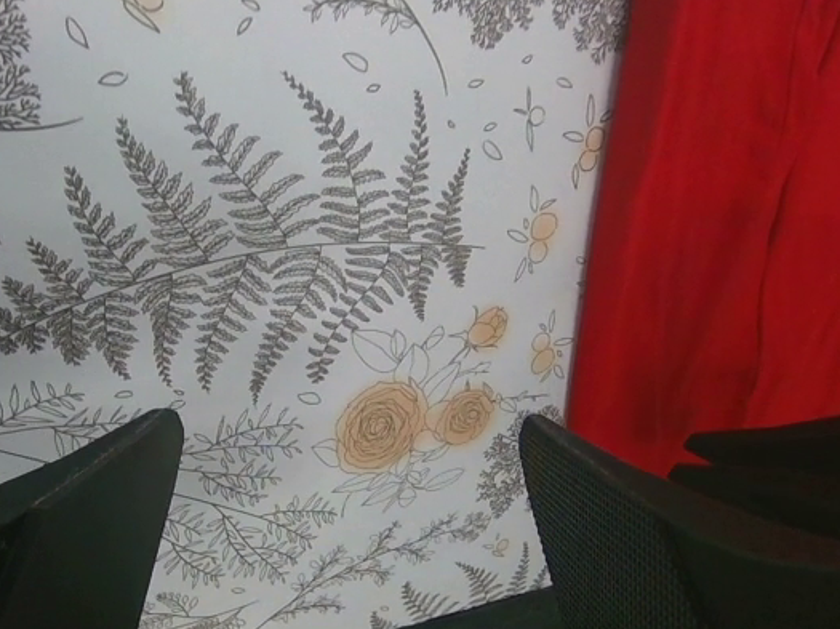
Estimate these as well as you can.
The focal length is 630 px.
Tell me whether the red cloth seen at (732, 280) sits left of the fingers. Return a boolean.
false
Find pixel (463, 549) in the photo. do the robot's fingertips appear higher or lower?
higher
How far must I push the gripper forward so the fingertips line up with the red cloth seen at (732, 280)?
13.7 cm
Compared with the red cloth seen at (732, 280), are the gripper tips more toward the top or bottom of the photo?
bottom
